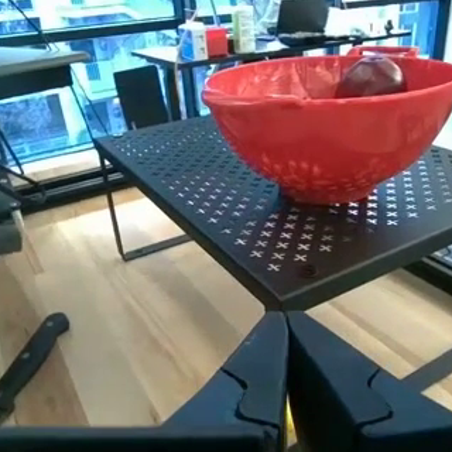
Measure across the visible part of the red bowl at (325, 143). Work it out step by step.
Physical size: about 11.5 cm
Opposite edges: (221, 129), (439, 129)
Apparent size = 439 - 221 = 218 px
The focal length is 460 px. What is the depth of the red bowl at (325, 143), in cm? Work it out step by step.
Distance = focal length * physical size / apparent size = 460 * 11.5 / 218 = 24.3 cm
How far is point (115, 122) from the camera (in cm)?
365.0
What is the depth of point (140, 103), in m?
3.406
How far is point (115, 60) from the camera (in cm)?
346.5
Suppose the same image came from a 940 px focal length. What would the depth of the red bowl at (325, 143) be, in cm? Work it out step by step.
Distance = focal length * physical size / apparent size = 940 * 11.5 / 218 = 49.6 cm
